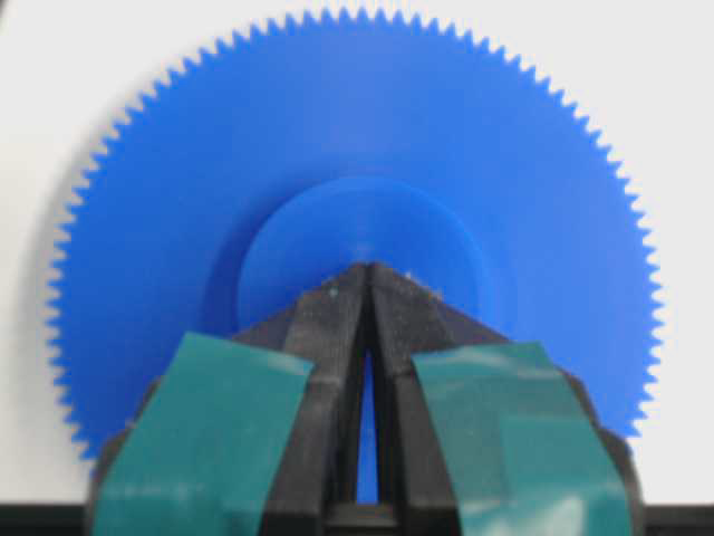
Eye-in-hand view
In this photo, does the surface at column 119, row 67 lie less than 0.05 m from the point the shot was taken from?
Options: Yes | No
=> No
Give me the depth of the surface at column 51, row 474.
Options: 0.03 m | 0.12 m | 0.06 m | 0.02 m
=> 0.12 m
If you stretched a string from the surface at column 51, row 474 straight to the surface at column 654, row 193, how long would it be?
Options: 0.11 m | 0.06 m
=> 0.11 m
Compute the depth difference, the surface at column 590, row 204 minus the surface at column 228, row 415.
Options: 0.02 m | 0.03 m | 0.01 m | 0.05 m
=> 0.05 m
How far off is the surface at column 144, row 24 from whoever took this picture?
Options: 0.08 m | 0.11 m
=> 0.11 m
